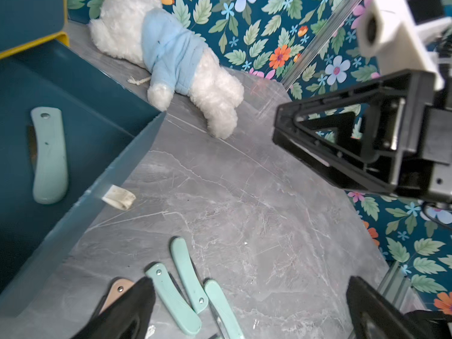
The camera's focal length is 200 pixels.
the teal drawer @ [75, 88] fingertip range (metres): 0.269
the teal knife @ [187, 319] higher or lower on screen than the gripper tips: lower
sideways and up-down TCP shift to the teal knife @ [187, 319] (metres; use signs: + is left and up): (+0.086, -0.184)
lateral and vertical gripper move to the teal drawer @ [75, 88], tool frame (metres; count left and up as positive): (+0.196, +0.067)
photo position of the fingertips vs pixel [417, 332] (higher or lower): higher
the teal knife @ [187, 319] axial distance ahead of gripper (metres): 0.088
